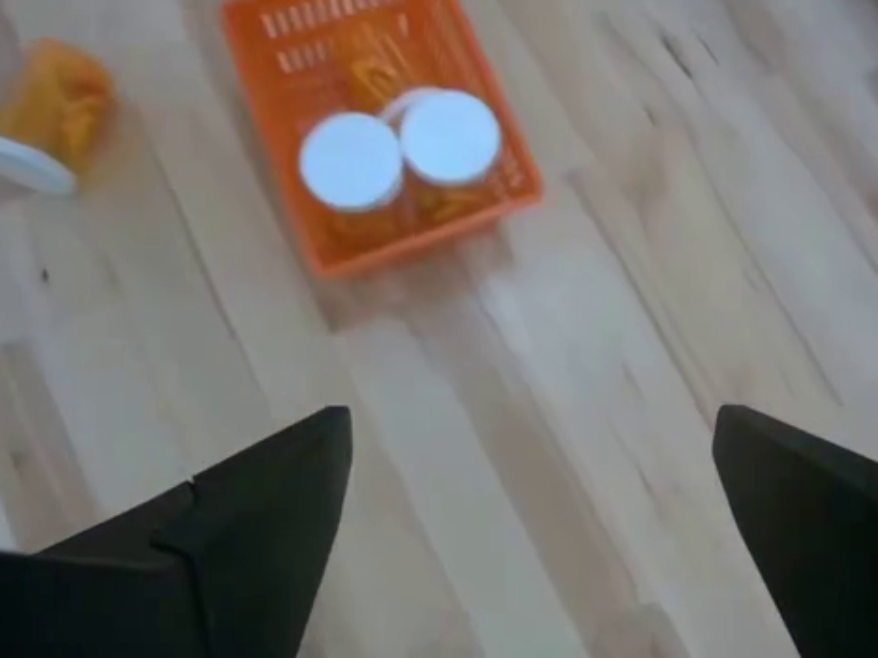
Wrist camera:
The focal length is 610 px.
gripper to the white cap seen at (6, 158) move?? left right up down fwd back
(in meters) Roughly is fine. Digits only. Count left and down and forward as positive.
(0.24, -0.03, 0.21)
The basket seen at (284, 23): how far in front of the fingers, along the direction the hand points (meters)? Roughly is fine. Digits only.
0.25
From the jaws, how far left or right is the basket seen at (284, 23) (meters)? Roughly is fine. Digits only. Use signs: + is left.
0.11
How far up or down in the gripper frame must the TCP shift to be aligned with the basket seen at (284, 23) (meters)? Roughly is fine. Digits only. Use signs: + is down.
-0.09
